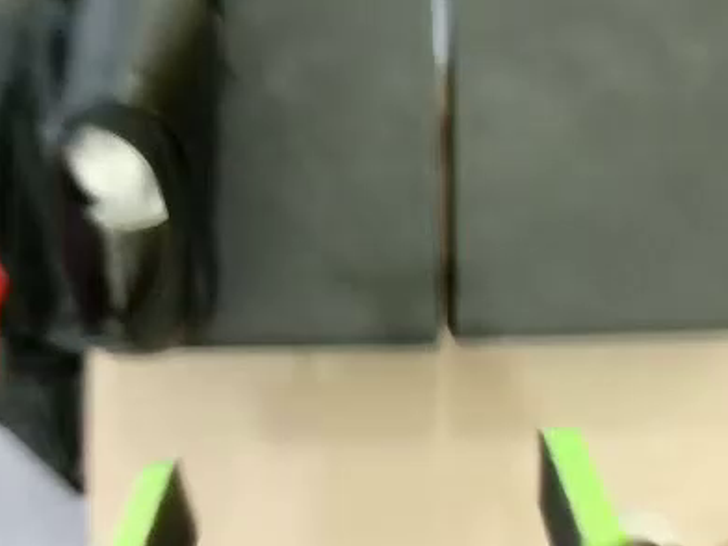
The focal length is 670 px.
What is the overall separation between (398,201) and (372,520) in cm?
21.3

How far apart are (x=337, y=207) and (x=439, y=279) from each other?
0.071 metres

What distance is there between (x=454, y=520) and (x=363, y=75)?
0.943 ft

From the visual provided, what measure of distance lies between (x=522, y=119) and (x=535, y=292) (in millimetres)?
97

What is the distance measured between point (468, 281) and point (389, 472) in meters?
0.146

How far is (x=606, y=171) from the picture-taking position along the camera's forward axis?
363 mm

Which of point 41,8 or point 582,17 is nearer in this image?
point 582,17

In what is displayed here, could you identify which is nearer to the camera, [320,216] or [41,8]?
[320,216]

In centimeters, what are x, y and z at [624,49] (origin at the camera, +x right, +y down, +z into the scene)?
(14.9, -12.8, 35.3)

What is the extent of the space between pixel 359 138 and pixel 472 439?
20.7 cm

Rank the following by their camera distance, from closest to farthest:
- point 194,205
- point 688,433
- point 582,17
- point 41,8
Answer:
point 194,205 < point 582,17 < point 688,433 < point 41,8

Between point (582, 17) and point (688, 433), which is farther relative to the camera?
point (688, 433)

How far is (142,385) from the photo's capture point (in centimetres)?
45.8

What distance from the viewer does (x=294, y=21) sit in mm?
367

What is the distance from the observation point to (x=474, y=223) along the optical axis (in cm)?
37.3

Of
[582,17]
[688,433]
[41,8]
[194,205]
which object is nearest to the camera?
[194,205]

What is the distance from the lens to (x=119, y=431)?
0.456 metres

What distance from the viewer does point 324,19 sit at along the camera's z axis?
365 mm

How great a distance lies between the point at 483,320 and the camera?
378 millimetres

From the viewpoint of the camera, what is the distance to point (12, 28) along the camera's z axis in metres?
0.678

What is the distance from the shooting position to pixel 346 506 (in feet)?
1.423

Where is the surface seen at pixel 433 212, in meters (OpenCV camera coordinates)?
(0.039, -0.034, 0.374)

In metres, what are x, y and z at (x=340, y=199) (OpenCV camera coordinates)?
(-0.013, -0.041, 0.377)
